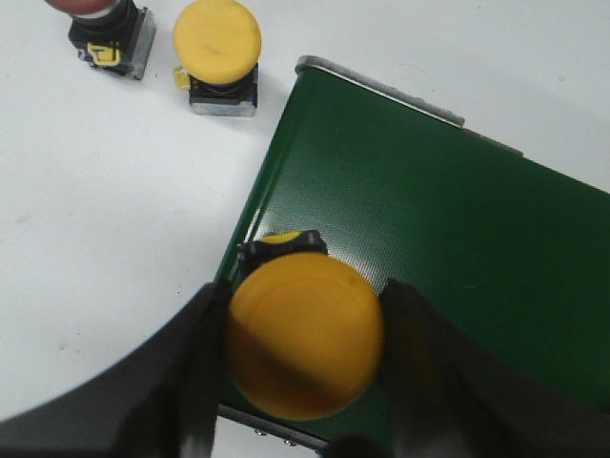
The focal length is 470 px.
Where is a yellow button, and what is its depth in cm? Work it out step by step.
Location: (216, 32)
Endpoints: (174, 42), (260, 42)
Size in pixels = 260 − 174 = 86 px
Actual size ≈ 3.7 cm
Depth = focal length × actual size / size in pixels = 470 × 3.7 / 86 = 20.2 cm
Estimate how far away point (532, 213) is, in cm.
21.8
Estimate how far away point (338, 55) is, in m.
0.29
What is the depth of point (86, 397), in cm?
7.0
